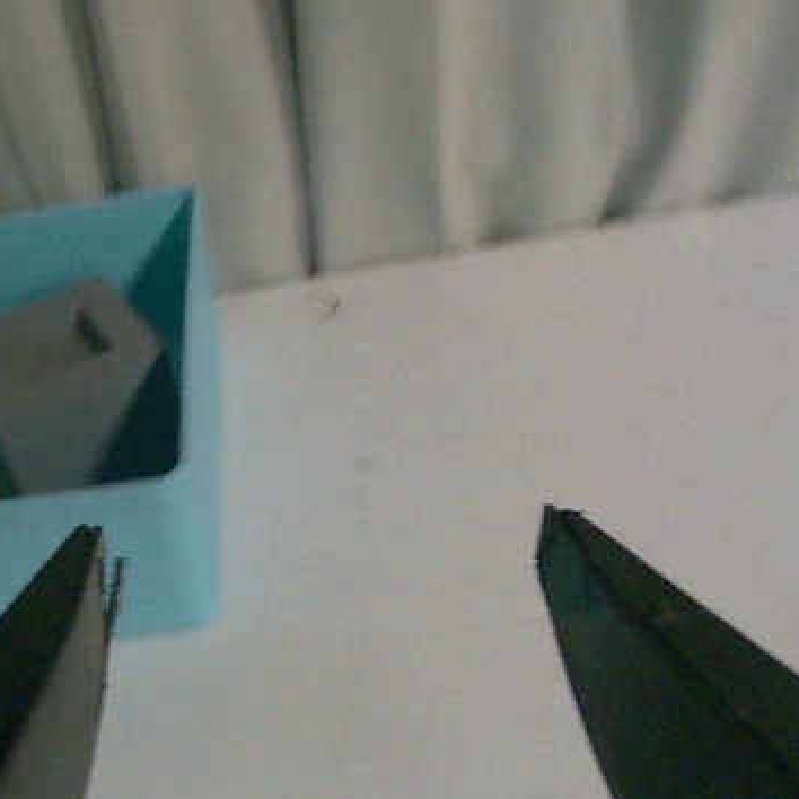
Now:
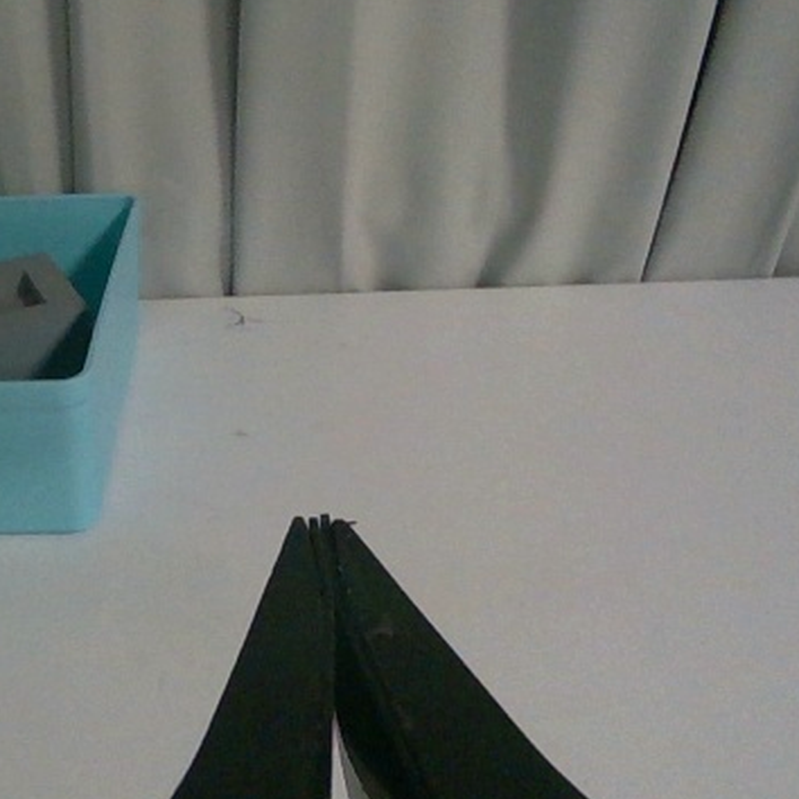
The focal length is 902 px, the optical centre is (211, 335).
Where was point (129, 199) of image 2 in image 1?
[188, 193]
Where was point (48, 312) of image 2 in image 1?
[119, 358]
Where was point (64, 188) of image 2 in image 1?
[106, 180]
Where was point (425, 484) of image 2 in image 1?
[604, 505]
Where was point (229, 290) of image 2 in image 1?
[311, 268]
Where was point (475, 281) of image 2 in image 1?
[602, 211]
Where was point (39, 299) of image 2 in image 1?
[106, 342]
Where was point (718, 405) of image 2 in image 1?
out of view
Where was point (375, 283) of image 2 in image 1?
[484, 233]
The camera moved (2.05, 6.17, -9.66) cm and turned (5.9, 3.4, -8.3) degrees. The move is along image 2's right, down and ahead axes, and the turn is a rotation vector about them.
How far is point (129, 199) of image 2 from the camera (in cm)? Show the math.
Match in image 1: (188, 193)
Lens distortion: small
Without the rotation = (188, 193) rotated by (-5.9, -3.4, 8.3) degrees = (149, 281)
Disparity in y = 281 - 199 = 82 px
Pixels from centre = 281 - 335 = -54 px
Depth = (focal length × move down - pixels from centre × move ahead) / disparity = (902 × 6.17 - (-54) × (-9.66)) / 82 = (5565.34 - 521.64) / 82 = 5043.7 / 82 = 61.5 cm
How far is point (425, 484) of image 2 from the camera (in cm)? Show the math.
Match in image 1: (604, 505)
Lens distortion: small
Without the rotation = (604, 505) rotated by (-5.9, -3.4, 8.3) degrees = (517, 650)
Disparity in y = 650 - 484 = 166 px
Pixels from centre = 650 - 335 = 315 px
Depth = (focal length × move down - pixels from centre × move ahead) / disparity = (902 × 6.17 - 315 × (-9.66)) / 166 = (5565.34 - (-3042.9)) / 166 = 8608.24 / 166 = 51.9 cm
